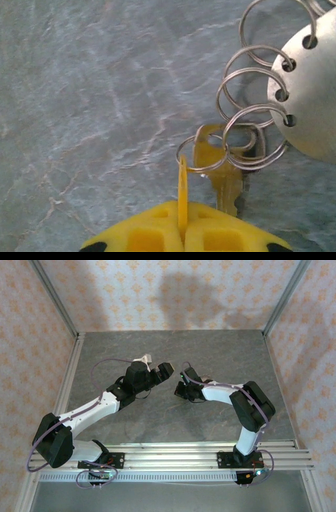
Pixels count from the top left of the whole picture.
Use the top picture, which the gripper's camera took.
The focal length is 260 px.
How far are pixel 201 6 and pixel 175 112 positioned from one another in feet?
0.140

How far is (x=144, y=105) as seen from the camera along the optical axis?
0.381ft

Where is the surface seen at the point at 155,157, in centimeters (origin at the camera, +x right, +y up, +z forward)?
(-0.5, -1.4, 11.7)

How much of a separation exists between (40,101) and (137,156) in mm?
81

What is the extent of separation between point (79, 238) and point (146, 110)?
0.097 meters

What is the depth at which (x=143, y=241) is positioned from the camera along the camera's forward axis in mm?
73

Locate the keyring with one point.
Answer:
[200, 170]

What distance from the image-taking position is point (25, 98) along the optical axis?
0.172m

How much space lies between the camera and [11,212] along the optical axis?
0.677 feet

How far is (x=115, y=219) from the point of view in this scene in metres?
0.139

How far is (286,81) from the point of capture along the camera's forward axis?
3.16 inches

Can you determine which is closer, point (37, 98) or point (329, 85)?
point (329, 85)

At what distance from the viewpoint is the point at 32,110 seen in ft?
0.555

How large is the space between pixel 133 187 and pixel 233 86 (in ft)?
0.230

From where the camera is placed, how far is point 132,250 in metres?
0.071

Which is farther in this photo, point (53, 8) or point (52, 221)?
point (52, 221)

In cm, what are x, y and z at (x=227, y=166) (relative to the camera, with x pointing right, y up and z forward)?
(2.2, -1.5, 9.3)
